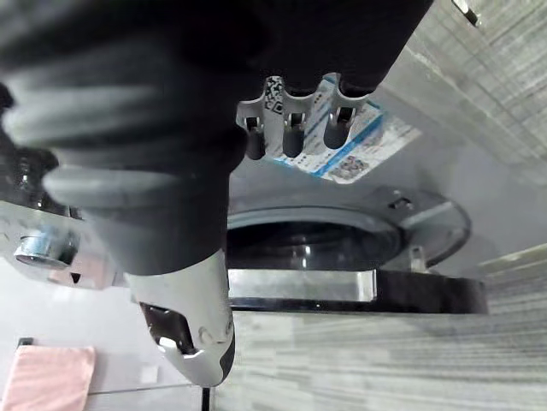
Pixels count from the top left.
Distance of the blue-and-white sticker from the lens in centimetres? Round it. Just the number. It may not be in the frame, in which case answer "unknown".
Answer:
20
Please report the distance between the lens and point column 430, row 163. I need it in centimetres. Round it. Just the number.
Answer:
22
